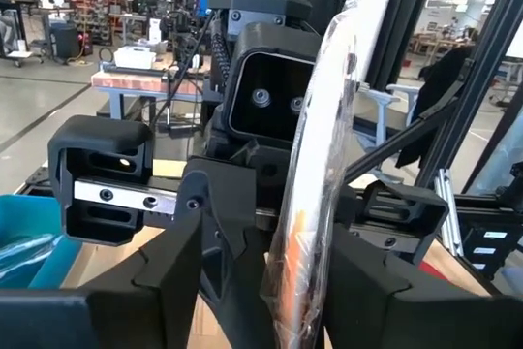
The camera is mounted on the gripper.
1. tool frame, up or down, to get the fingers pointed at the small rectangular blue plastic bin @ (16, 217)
down
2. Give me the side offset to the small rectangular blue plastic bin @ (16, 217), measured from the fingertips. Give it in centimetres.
left by 30.3 centimetres
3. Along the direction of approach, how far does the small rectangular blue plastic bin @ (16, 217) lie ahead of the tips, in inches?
11.5 inches
